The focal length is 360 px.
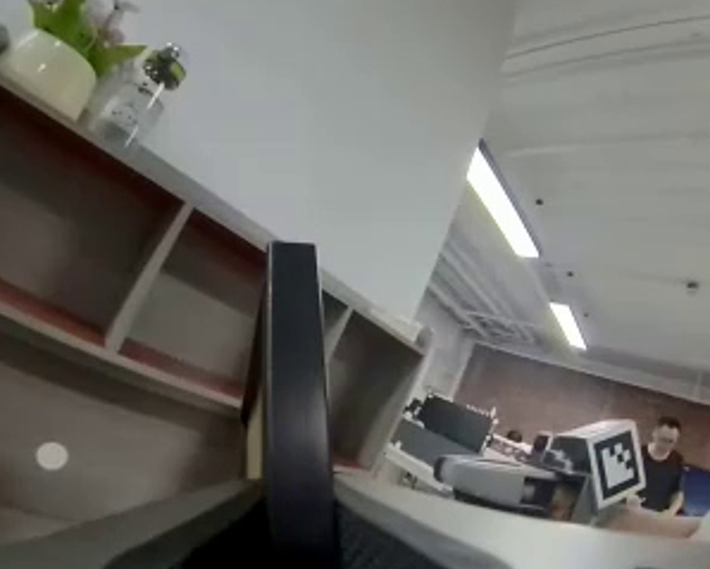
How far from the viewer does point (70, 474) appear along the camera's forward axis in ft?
1.328

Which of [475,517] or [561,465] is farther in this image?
[561,465]

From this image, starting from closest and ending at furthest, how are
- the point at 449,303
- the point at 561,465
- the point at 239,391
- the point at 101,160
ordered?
the point at 561,465 < the point at 101,160 < the point at 239,391 < the point at 449,303

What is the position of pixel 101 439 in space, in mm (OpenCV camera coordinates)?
(-389, 247, 440)

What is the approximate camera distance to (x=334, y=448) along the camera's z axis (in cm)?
74.8

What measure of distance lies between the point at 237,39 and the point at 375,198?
0.434 m

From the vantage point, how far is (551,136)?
2.036 meters

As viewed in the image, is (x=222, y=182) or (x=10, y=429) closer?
(x=10, y=429)

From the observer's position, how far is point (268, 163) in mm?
622

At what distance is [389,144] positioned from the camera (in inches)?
32.58

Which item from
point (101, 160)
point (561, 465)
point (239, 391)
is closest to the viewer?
point (561, 465)

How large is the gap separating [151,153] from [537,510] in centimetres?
64.9

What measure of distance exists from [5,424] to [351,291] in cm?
67.2

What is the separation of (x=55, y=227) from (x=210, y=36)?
1.356 ft

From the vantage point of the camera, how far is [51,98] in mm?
292

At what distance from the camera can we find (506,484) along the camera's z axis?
280mm

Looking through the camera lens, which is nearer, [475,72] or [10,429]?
[10,429]

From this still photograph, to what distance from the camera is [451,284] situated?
433.2 centimetres

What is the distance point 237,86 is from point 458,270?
12.113 ft

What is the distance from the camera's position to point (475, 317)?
4715 millimetres

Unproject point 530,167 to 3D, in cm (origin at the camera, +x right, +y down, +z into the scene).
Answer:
(120.2, -78.4, 237.8)

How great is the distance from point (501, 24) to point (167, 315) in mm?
1479

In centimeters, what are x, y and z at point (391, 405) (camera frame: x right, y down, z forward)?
(8.4, 25.6, 74.8)
